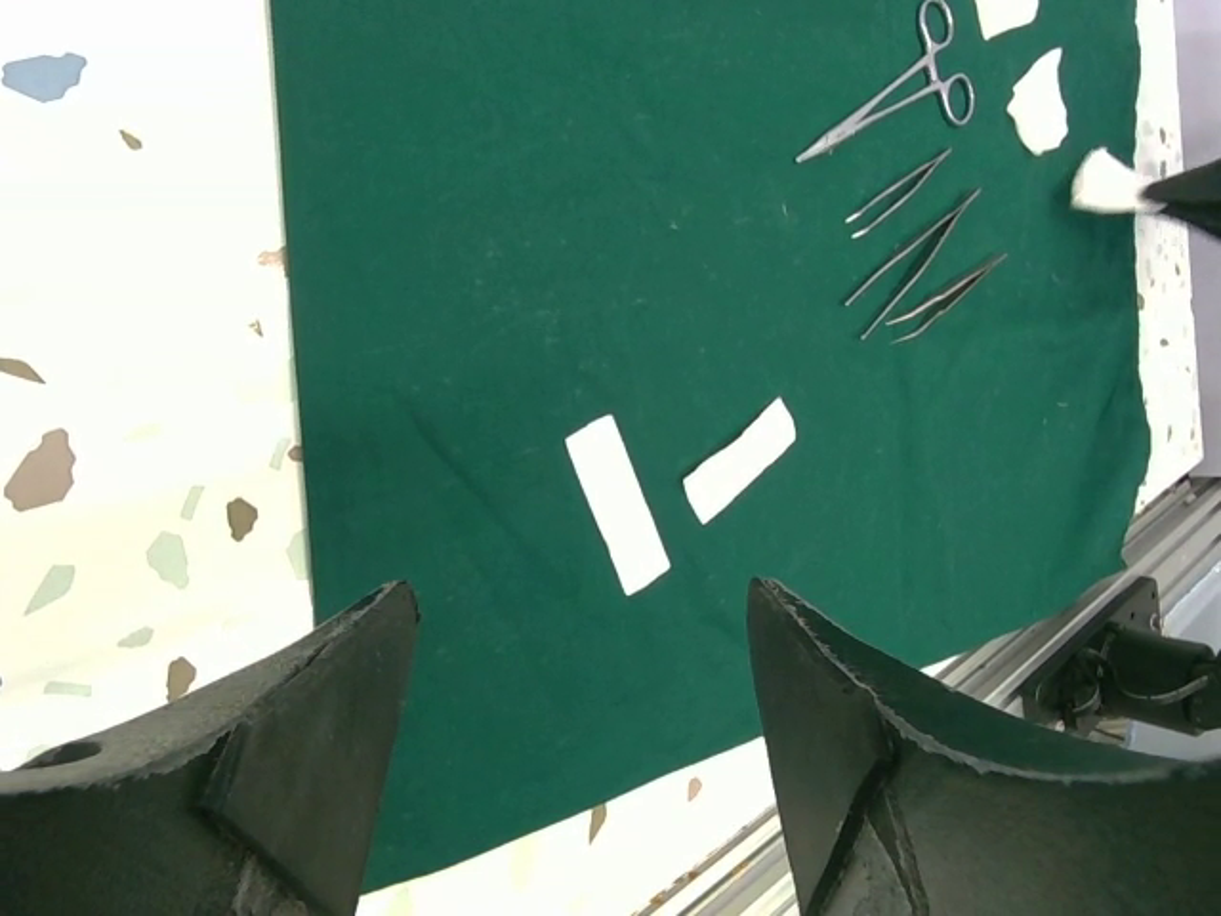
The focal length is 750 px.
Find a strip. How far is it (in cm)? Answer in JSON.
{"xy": [596, 447], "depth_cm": 29.0}
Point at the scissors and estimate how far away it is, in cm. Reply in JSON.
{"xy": [867, 115], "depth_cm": 37.5}
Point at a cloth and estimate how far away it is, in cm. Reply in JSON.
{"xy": [558, 224], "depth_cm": 27.7}
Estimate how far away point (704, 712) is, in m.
0.327
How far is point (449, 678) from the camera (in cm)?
25.9
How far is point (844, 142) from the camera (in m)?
0.366
